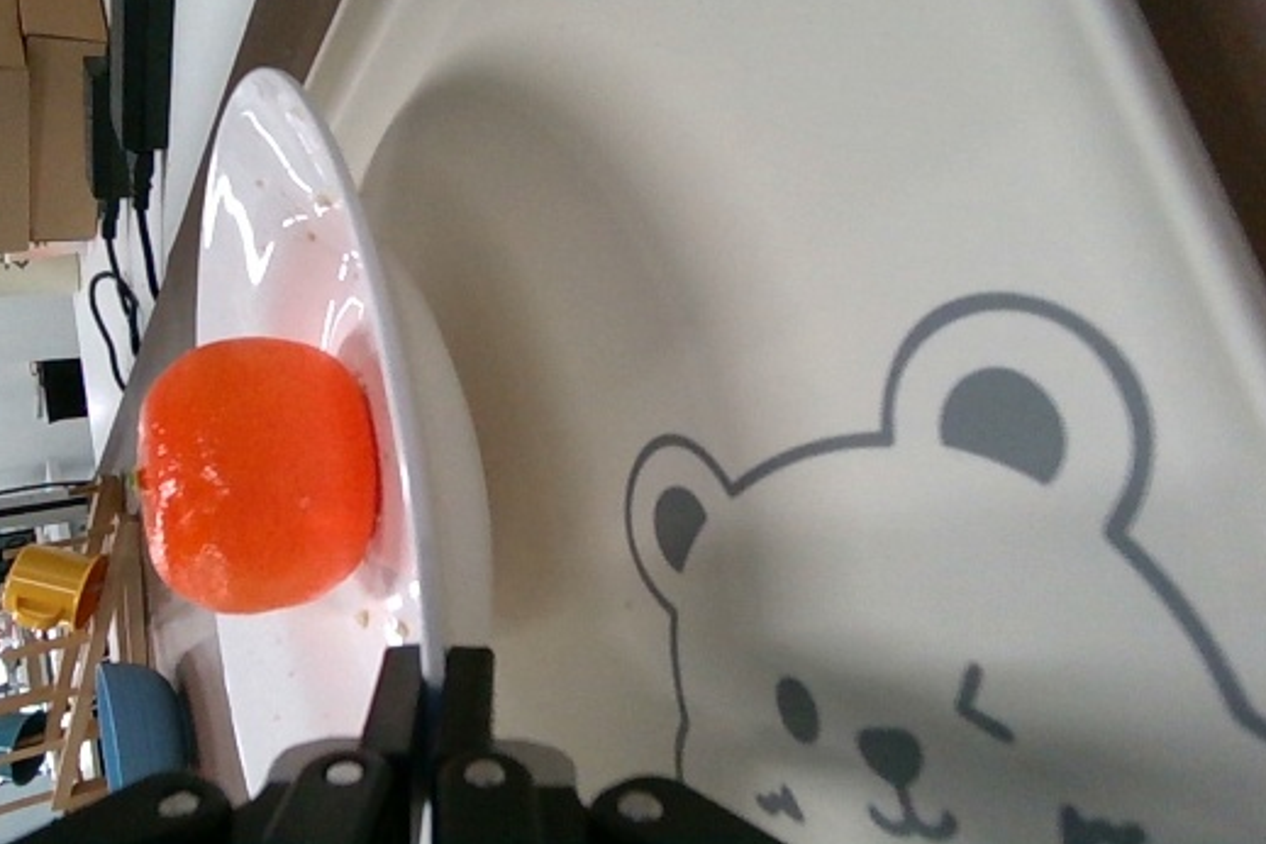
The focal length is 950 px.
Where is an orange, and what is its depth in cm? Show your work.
Pixel: (259, 486)
Edge pixels: (258, 337), (258, 611)
Apparent span = 611 - 337 = 274 px
Physical span ≈ 7.0 cm
Distance = focal length · physical span / apparent span = 950 · 7.0 / 274 = 24.3 cm
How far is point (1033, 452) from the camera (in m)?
0.116
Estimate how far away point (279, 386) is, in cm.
23.9
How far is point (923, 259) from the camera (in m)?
0.128
